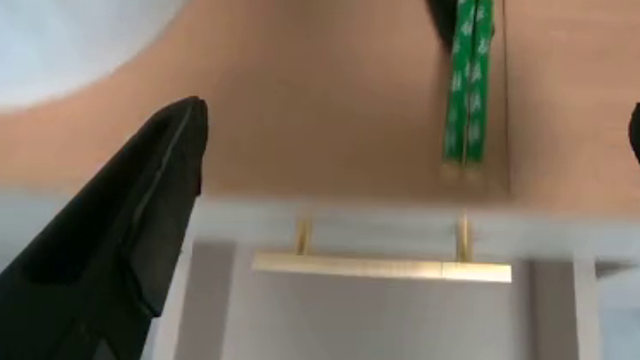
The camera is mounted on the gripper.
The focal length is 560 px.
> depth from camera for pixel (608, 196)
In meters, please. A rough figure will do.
Somewhere near 0.19 m.
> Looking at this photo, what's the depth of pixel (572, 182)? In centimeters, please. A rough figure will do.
20 cm from the camera.
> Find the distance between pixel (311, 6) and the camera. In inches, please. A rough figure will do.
The camera is 9 in from pixel (311, 6).
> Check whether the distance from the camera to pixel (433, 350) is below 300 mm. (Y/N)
N
